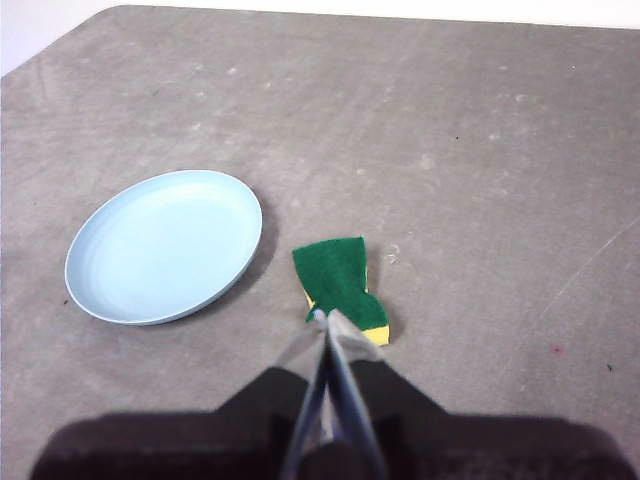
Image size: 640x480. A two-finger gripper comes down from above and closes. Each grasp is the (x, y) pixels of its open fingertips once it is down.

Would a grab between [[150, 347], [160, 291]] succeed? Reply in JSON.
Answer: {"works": true}

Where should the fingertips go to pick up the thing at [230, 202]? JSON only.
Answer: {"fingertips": [[191, 267], [254, 300]]}

